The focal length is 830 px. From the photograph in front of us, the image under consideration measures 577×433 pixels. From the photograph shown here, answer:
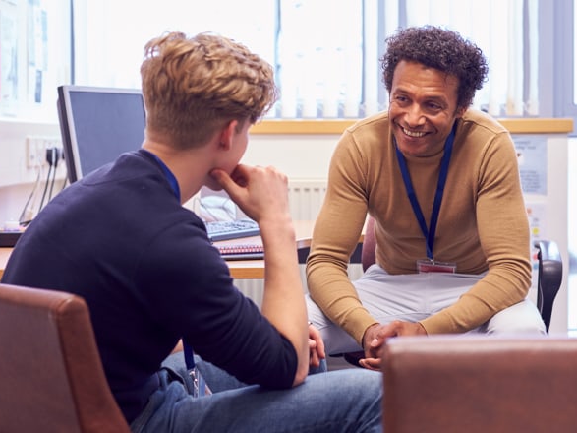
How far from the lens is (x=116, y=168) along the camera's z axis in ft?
4.20

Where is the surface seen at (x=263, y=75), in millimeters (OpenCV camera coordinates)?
(-40, -233, 1377)

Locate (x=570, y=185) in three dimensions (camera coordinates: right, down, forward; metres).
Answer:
(1.16, -0.13, 3.41)

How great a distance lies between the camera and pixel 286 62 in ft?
11.2

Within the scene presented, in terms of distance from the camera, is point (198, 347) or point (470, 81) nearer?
point (198, 347)

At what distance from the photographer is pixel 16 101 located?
2877 mm

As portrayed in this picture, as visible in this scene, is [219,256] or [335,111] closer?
[219,256]

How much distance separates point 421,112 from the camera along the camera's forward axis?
2.06 metres

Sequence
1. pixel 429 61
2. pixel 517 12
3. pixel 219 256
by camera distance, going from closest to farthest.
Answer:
pixel 219 256 < pixel 429 61 < pixel 517 12

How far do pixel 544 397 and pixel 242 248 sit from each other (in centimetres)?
138

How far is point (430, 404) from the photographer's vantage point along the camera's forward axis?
81 centimetres

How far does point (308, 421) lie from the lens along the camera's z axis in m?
1.24

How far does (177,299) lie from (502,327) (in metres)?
1.03

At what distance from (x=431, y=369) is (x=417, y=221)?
4.49 ft

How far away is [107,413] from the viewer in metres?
1.04

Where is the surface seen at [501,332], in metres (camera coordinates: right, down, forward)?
(0.50, 0.27, 1.93)

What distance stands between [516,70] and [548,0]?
13.0 inches

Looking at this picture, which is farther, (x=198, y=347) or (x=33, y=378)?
(x=198, y=347)

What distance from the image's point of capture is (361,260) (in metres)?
2.67

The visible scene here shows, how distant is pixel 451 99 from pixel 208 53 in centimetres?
95

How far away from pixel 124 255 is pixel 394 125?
44.8 inches

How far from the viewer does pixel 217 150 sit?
54.4 inches

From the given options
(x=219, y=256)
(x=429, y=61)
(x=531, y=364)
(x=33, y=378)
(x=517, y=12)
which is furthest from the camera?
(x=517, y=12)
